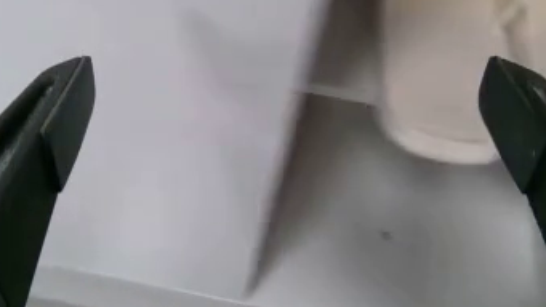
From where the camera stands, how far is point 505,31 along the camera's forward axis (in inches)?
13.63

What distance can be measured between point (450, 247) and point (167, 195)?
324 millimetres

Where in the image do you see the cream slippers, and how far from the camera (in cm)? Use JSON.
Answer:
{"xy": [514, 37], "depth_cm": 34.3}

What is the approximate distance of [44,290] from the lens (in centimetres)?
58.8

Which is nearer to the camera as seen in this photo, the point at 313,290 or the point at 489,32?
the point at 489,32

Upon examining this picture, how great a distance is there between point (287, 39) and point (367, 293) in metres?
0.363

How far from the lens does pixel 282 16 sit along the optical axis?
0.587 ft

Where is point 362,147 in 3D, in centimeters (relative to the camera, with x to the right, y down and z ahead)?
(9.5, -0.7, 56.4)

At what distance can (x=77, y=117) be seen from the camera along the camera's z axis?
0.384 ft

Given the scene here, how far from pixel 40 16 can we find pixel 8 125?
4.58 inches

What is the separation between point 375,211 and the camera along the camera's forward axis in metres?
0.533

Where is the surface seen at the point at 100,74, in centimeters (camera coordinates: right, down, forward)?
(-7.5, -3.4, 22.0)

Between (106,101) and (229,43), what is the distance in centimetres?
7.6

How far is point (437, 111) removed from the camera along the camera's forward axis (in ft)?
0.998

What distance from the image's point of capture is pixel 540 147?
10.5cm

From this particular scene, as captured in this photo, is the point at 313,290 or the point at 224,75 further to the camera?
the point at 313,290

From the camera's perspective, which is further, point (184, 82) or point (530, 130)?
point (184, 82)

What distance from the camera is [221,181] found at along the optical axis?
28.4 cm
